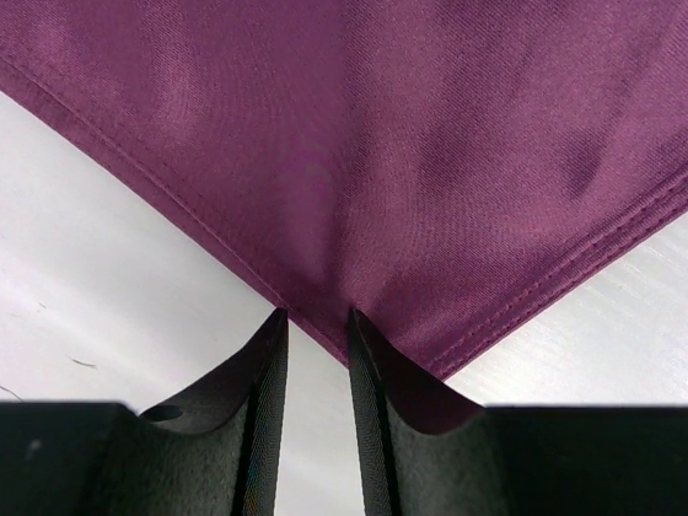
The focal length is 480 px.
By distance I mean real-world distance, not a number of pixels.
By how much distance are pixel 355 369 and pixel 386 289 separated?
26 mm

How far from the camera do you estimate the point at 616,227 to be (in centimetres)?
12.4

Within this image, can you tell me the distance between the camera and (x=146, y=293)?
17.1 cm

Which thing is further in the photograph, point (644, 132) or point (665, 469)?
point (644, 132)

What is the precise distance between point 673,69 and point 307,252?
0.10 metres

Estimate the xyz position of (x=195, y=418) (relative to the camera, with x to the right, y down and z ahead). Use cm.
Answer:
(-2.2, 2.3, 7.0)

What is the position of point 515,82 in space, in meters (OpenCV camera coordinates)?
(0.040, -0.041, 0.114)

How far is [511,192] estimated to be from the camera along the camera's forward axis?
4.89 inches

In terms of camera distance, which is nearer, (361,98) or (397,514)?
(397,514)

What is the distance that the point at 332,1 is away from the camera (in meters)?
0.11

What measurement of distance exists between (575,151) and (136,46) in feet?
0.37

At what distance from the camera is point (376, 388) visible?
0.09 metres

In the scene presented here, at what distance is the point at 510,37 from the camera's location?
11.0 cm

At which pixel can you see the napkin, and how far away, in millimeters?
(401, 151), 124 millimeters

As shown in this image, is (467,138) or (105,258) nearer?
(467,138)

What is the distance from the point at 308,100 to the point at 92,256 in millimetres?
102

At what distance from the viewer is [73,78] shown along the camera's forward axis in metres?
0.13

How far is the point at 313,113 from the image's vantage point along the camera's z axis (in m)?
0.12
